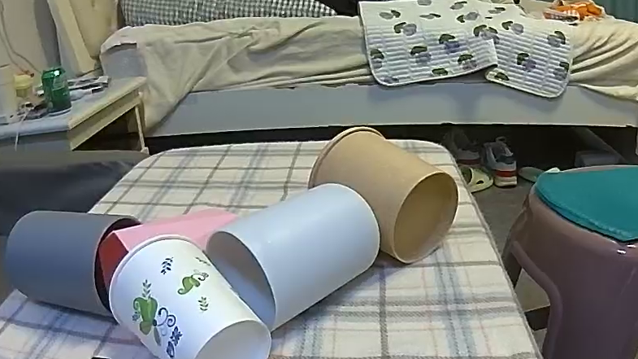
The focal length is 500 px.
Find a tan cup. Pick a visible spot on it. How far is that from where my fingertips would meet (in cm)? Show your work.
Where the fingertips would meet: at (343, 358), depth ~ 12.9 cm
Tan cup: at (410, 196), depth ~ 34.9 cm
Ahead = object depth - fingertip depth = 34.9 - 12.9 = 22.0 cm
Right of the fingertips ~ 4.9 cm
Down from the fingertips ~ -5.3 cm
Distance = sqrt(ahead**2 + right**2 + down**2) = sqrt(22.0**2 + 4.9**2 + (-5.3)**2) = 23.2 cm
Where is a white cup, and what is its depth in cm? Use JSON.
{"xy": [167, 291], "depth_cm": 25.2}
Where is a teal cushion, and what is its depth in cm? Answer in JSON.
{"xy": [627, 203], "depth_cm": 54.1}
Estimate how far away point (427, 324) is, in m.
0.311
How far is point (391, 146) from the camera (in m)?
0.382
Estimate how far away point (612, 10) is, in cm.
272.9
